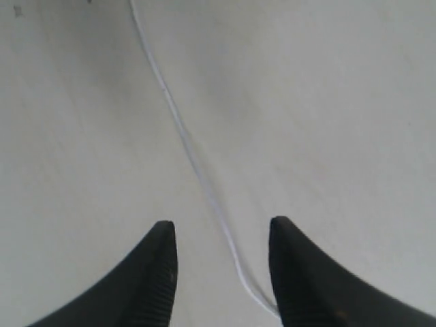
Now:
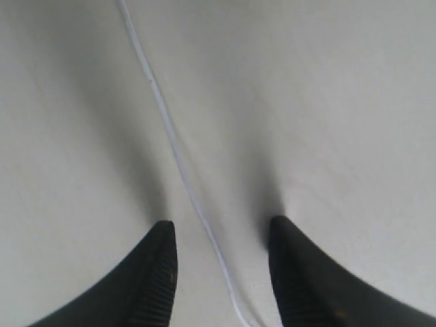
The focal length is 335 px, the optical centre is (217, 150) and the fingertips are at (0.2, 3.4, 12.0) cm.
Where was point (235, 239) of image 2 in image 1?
[238, 217]
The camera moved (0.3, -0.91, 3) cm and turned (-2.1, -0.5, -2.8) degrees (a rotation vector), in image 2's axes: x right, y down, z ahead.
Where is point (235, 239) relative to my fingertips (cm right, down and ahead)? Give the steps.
In image 1: (238, 217)
Lens distortion: small
Without the rotation = (238, 217) rotated by (2.1, 0.5, 2.8) degrees = (238, 205)
Disparity in y = 205 - 239 = -34 px
Pixels from centre = 205 - 150 = 55 px
Depth = (focal length * move down - pixels from centre * move ahead) / disparity = (335 * (-0.91) - 55 * 3) / (-34) = (-304.85 - 165) / (-34) = -469.85 / (-34) = 13.8 cm
Right of the camera = (x - centre x) * depth / focal length = (235 - 217) * 13.8 / 335 = 0.7 cm
Down from the camera = (y - centre y) * depth / focal length = (239 - 150) * 13.8 / 335 = 3.7 cm
From the fingertips = (right, down, depth) - fingertips = (0.7, 3.7, 13.8) - (0.2, 3.4, 12.0) = (0.5, 0.3, 1.8) cm
Between the fingers? no
